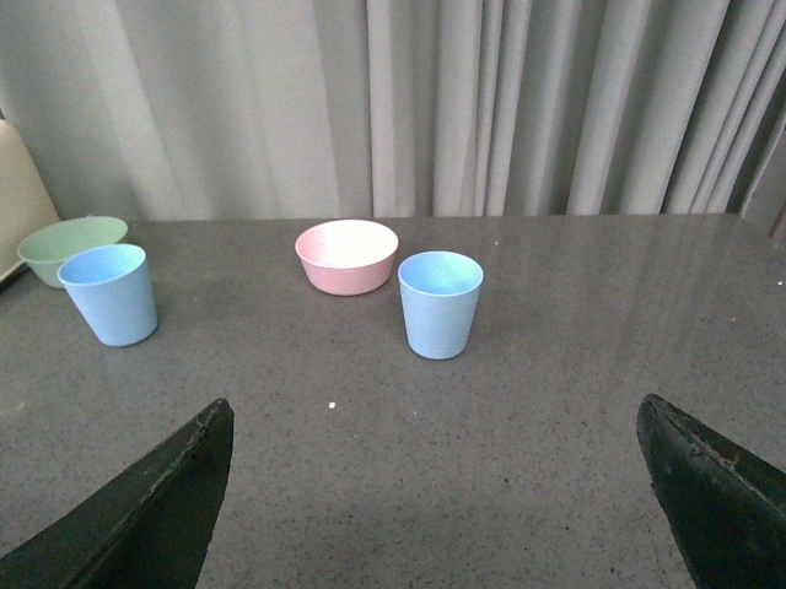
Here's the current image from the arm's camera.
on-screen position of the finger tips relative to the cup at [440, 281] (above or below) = below
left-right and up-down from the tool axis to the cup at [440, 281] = right: 3.7 centimeters; down: 15.7 centimeters
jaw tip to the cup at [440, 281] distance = 38.8 centimeters
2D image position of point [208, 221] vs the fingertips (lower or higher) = higher
